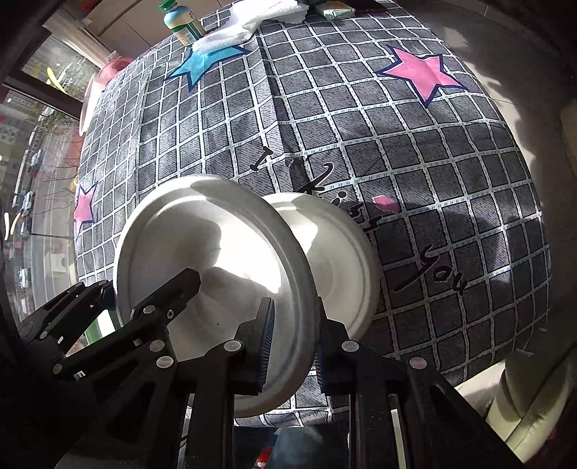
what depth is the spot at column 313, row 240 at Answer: Maybe 8 inches.
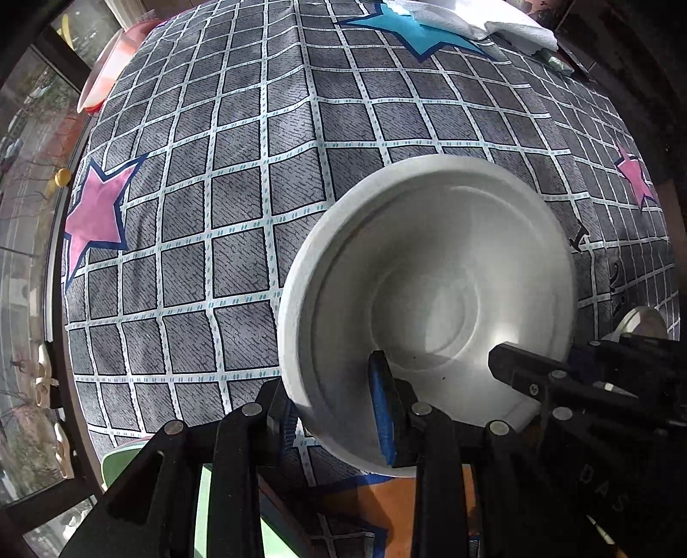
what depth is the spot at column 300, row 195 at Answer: Maybe 6 inches.
